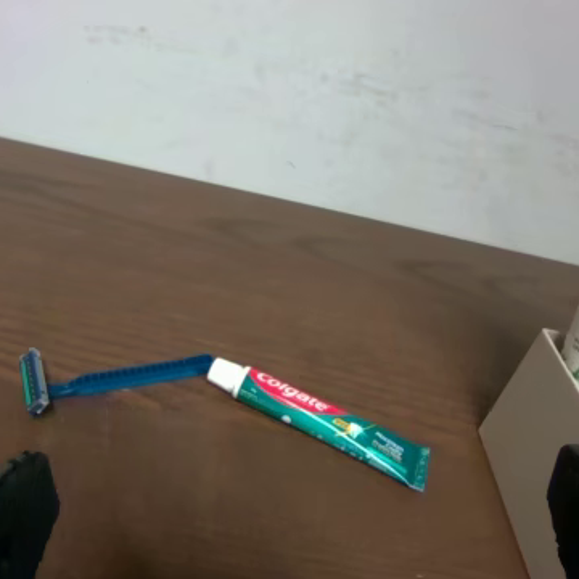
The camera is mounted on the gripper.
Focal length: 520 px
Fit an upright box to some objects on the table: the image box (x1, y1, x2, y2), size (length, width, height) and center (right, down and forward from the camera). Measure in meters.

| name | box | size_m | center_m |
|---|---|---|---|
| blue disposable razor | [19, 347, 214, 417] | [0.112, 0.039, 0.018] | [-0.100, 0.054, 0.317] |
| green Colgate toothpaste tube | [207, 359, 429, 491] | [0.144, 0.021, 0.021] | [0.016, 0.082, 0.321] |

